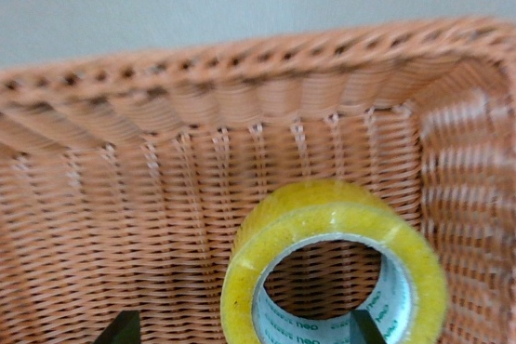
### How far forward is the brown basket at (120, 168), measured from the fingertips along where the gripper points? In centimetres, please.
about 4.8 centimetres

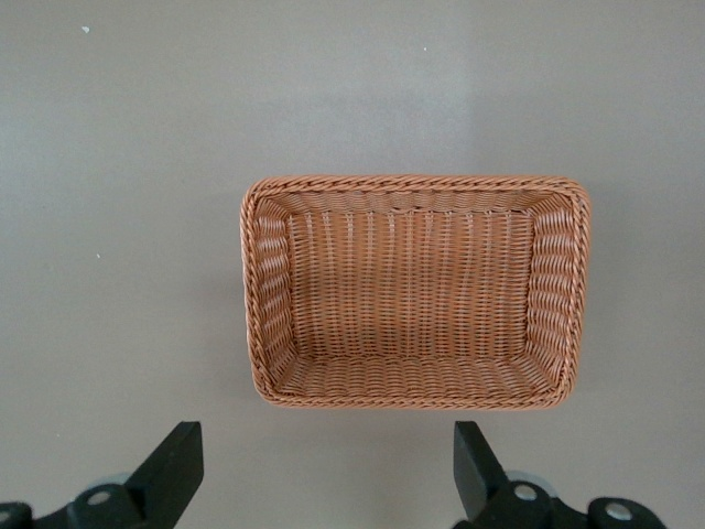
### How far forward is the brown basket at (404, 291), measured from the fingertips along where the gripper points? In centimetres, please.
about 32.6 centimetres

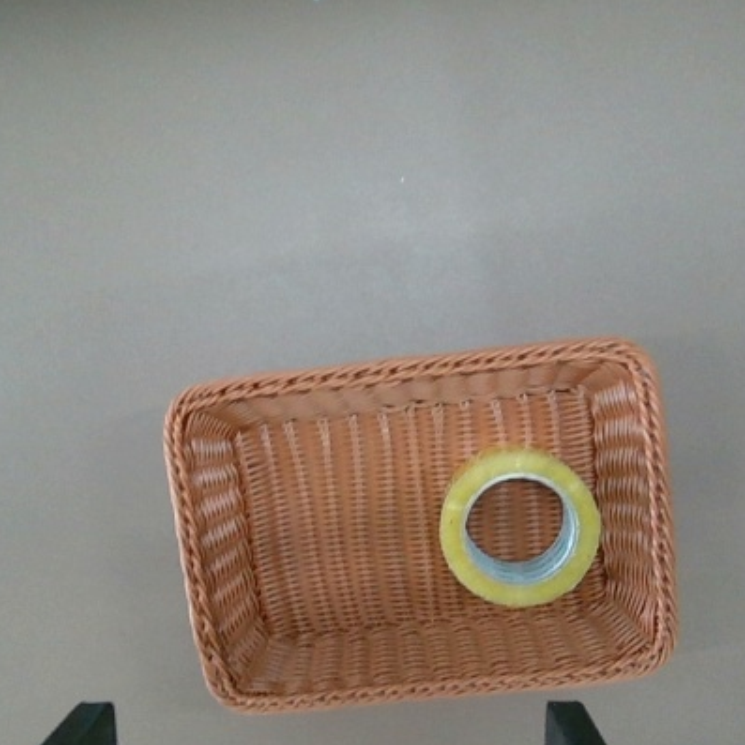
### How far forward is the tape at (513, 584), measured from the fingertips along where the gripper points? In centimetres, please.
about 35.2 centimetres

